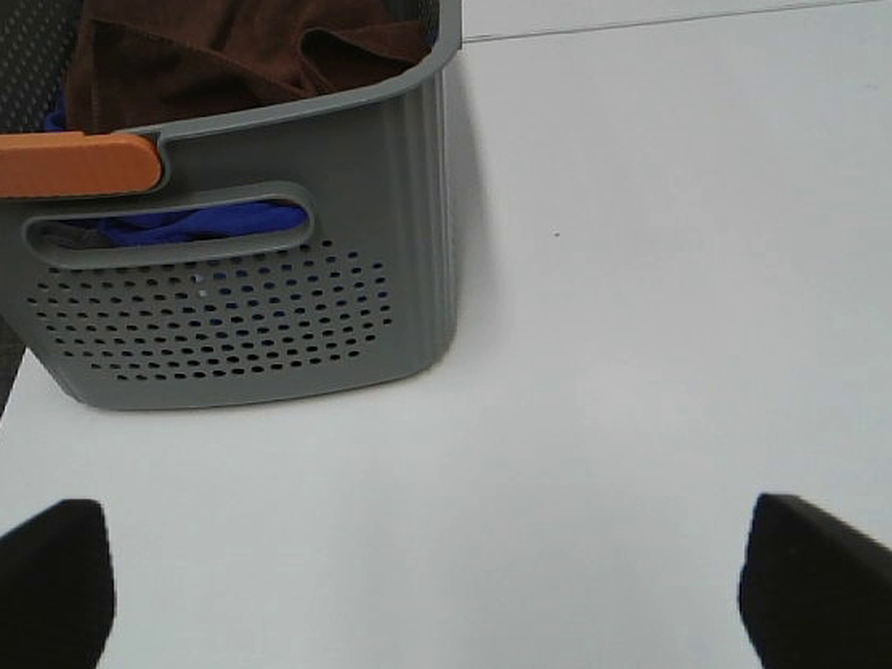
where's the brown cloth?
The brown cloth is in the grey basket.
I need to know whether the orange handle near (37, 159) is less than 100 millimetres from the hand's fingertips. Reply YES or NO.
NO.
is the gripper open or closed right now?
The gripper is open.
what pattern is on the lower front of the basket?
rows of small holes
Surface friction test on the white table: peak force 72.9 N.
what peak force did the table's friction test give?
72.9 N
